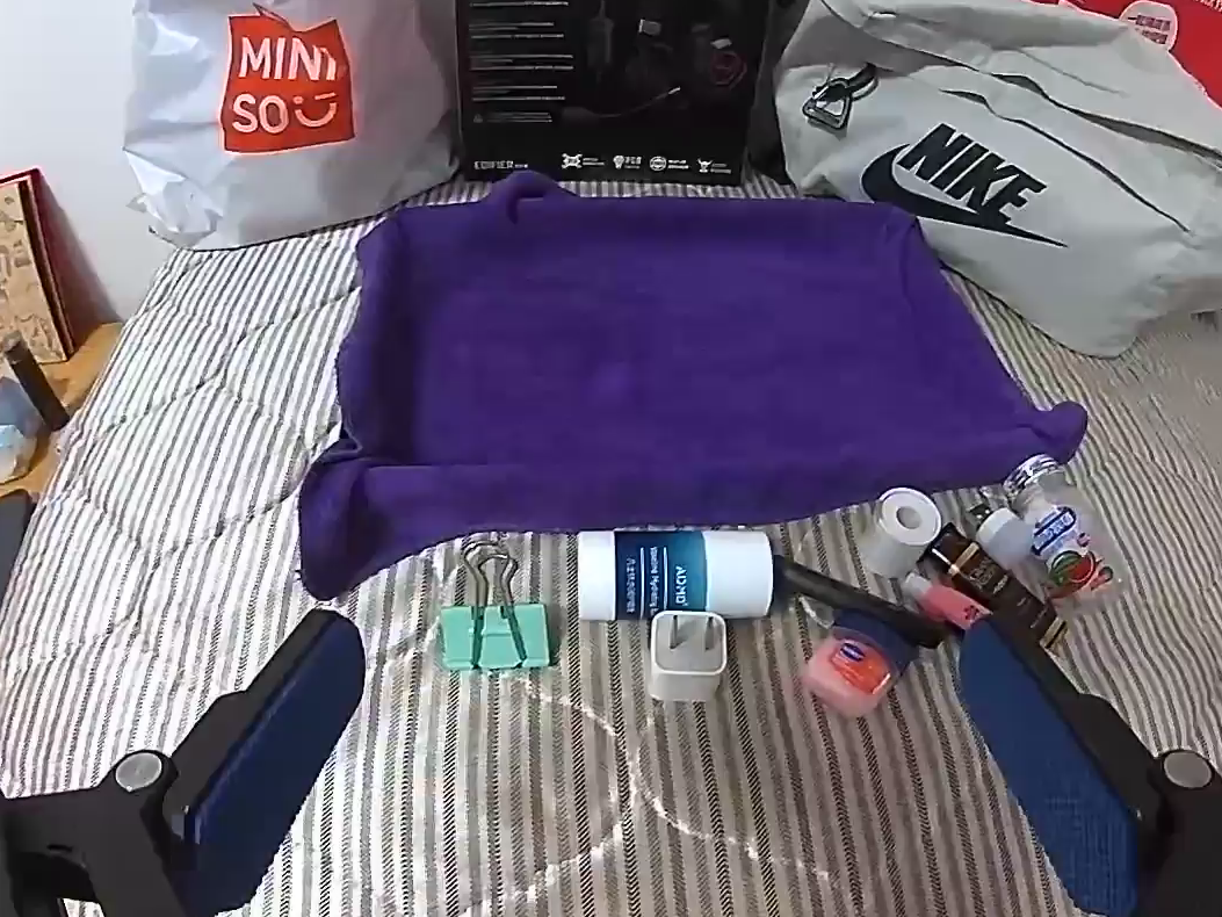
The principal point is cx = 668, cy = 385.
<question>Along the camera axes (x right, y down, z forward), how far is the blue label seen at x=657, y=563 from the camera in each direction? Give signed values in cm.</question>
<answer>(-0.2, 5.7, 26.4)</answer>
